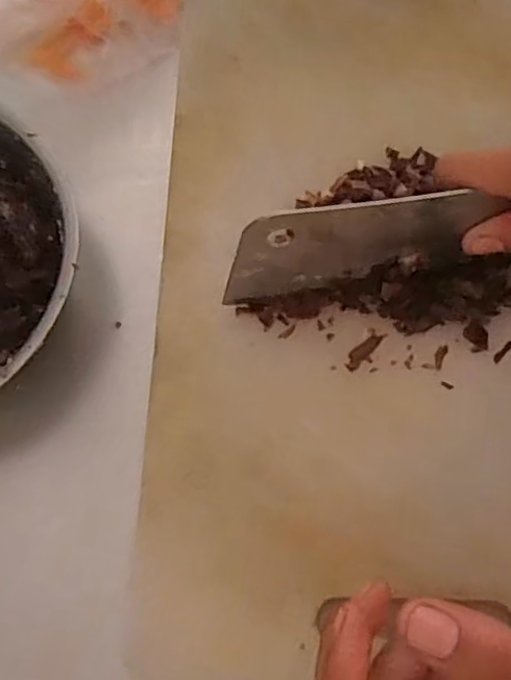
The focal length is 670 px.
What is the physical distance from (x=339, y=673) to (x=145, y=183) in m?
0.25

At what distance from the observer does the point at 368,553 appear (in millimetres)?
291

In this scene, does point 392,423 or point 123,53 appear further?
point 123,53

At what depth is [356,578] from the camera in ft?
0.95

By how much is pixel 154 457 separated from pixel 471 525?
0.446ft

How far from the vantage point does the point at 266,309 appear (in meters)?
0.32

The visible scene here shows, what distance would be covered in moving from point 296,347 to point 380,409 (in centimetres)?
4.7

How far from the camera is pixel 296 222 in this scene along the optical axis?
0.27m

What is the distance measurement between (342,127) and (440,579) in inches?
8.70

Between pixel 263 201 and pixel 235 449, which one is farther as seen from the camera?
pixel 263 201

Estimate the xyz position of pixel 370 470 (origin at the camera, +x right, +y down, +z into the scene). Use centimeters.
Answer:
(5.0, 5.5, 30.0)

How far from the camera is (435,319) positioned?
315 mm

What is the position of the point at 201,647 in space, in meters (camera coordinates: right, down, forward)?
(-0.020, 0.115, 0.273)

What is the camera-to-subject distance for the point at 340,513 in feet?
0.97

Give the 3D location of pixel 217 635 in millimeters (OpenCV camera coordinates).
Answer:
(-14, 111, 275)

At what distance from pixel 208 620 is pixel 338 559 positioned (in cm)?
5.7

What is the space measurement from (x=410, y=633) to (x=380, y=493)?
79 mm

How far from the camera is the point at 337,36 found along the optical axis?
0.36 metres

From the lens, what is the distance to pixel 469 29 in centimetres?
36.0

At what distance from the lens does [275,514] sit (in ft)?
0.96

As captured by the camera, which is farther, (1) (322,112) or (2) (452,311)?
(1) (322,112)
